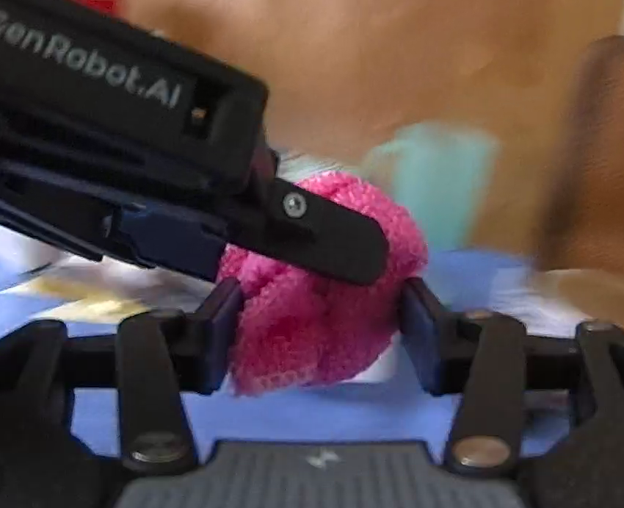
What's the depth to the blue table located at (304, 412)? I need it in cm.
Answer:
25.9 cm.
